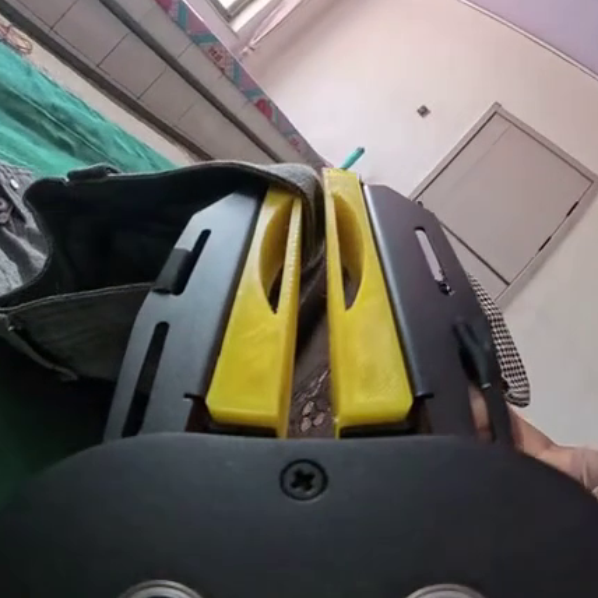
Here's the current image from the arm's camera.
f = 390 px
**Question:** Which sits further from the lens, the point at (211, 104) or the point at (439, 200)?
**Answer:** point at (439, 200)

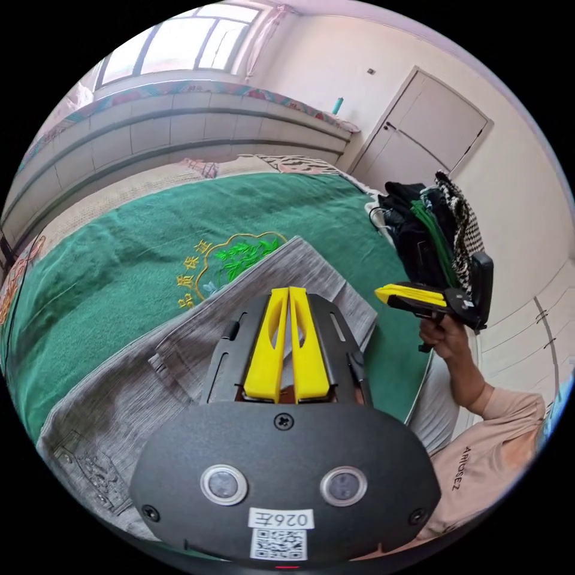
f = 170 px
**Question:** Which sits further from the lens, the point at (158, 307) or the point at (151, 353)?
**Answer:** point at (158, 307)

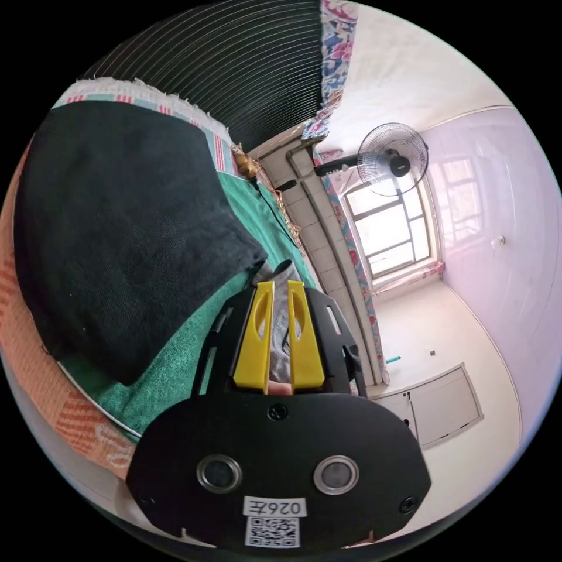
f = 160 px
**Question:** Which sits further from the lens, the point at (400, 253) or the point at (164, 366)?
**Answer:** point at (400, 253)

